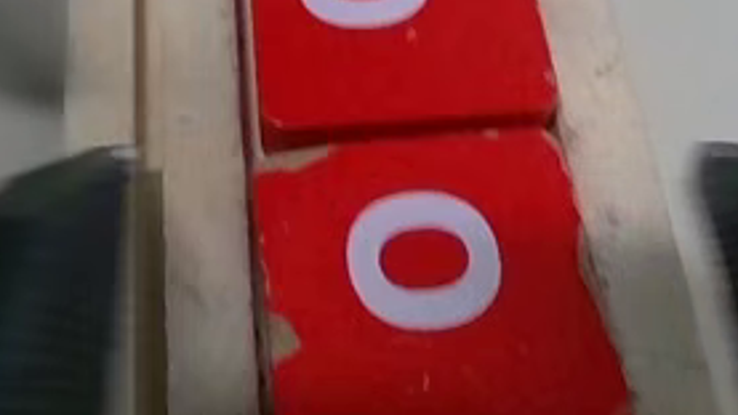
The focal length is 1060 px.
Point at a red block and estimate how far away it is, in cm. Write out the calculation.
Location: (438, 331)
Opposite edges: (268, 323), (589, 292)
Apparent size = √((589 − 268)² + (323 − 292)²) = 322 px
Physical size ≈ 2.8 cm
Distance = focal length × physical size ÷ apparent size = 1060 × 2.8 ÷ 322 = 9.2 cm
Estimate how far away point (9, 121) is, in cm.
11.5
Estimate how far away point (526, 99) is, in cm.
10.5
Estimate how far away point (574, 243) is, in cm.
9.5
